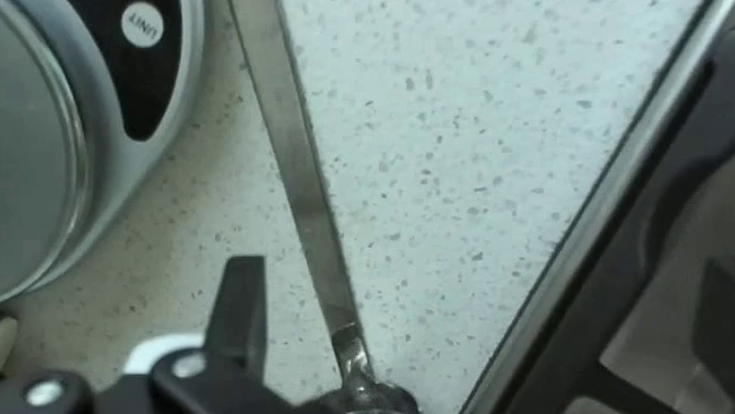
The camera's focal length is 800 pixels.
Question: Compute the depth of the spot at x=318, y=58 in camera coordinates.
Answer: 29.9 cm

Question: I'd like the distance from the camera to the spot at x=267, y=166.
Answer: 31.6 cm

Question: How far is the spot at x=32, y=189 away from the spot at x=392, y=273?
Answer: 14.3 cm

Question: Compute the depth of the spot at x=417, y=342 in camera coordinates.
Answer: 33.8 cm

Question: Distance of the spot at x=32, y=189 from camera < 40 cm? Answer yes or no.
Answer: yes

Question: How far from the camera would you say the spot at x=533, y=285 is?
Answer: 32.4 cm

